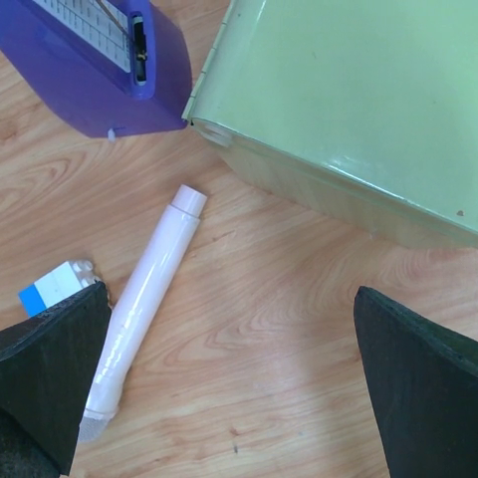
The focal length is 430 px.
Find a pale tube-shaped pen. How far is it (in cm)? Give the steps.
Location: (146, 288)
Opposite edges: (80, 437), (190, 189)
Apparent size = √((190 - 80)² + (437 - 189)²) = 271 px
Actual size ≈ 23.1 cm
Distance = focal length · actual size / apparent size = 430 · 23.1 / 271 = 36.7 cm
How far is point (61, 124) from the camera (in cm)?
40.8
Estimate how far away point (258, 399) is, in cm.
37.1
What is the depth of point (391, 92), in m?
0.17
